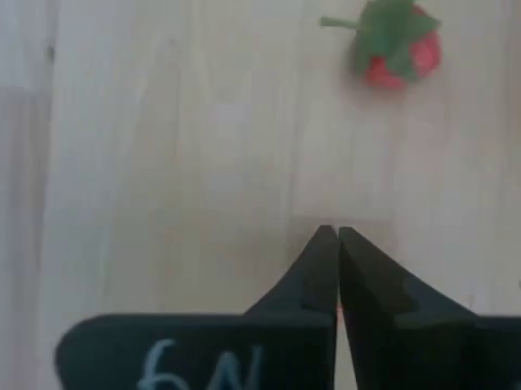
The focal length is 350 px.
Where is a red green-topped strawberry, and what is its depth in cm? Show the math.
Pixel: (396, 49)
Edges: (353, 54), (437, 26)
Span in pixels = √((437 − 353)² + (54 − 26)²) = 89 px
Actual span ≈ 3.1 cm
Distance from the camera = focal length × actual span ÷ span in pixels = 350 × 3.1 ÷ 89 = 12.2 cm
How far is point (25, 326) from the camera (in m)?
0.119
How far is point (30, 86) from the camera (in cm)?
12.0
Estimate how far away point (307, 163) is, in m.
0.133
